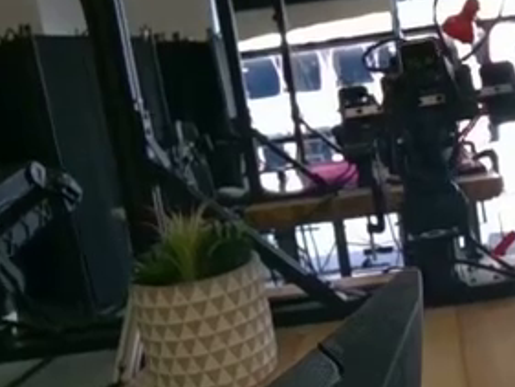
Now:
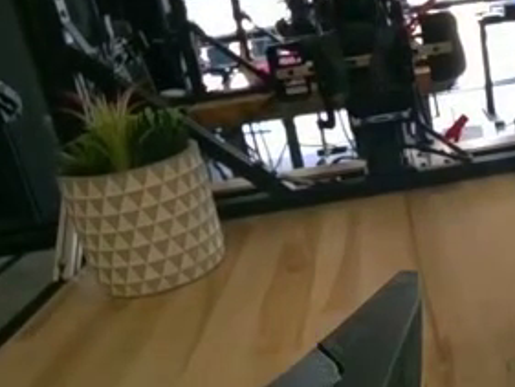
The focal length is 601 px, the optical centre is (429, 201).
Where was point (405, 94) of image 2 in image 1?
[458, 210]
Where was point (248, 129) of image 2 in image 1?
[299, 228]
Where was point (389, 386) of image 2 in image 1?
on the gripper
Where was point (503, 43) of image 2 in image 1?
out of view
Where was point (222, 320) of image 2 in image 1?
out of view
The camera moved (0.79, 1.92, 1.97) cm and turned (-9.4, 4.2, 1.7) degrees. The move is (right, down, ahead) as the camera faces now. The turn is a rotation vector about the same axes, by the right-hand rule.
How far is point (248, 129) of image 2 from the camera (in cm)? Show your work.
In image 1: (299, 228)
Lens distortion: small
Without the rotation = (299, 228) rotated by (9.4, -4.2, -1.7) degrees = (250, 133)
Parallax in y = 133 - 129 = 4 px, too small to triangulate
Estimated depth ~ 178.4 cm
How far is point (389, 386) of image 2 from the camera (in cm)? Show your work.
In image 1: it moves with the camera, so can't triangulate
Estimated depth ~ 6.7 cm
